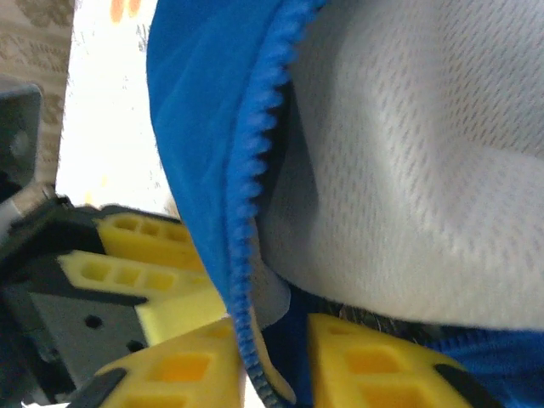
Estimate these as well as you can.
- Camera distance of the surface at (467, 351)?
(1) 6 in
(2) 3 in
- (2)
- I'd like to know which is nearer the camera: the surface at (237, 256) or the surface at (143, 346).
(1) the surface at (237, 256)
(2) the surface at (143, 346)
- (1)
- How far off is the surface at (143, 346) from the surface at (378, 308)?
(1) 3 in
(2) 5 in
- (1)
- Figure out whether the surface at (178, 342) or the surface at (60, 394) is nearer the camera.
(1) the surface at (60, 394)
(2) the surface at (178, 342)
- (2)
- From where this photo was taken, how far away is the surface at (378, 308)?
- 3 in
